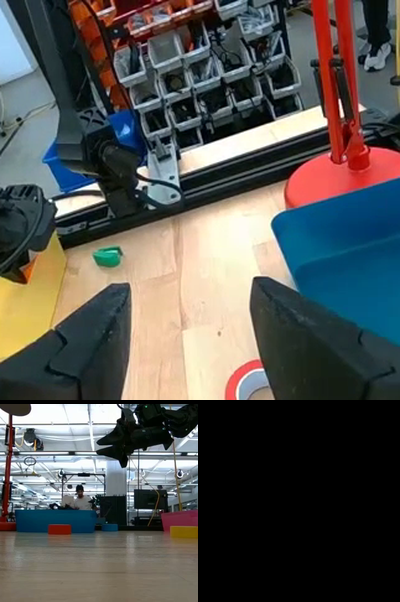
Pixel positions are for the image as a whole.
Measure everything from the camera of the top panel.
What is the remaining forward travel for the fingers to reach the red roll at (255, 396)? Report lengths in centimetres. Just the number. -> 16.5
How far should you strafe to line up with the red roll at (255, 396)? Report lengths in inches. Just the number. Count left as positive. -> -3.0
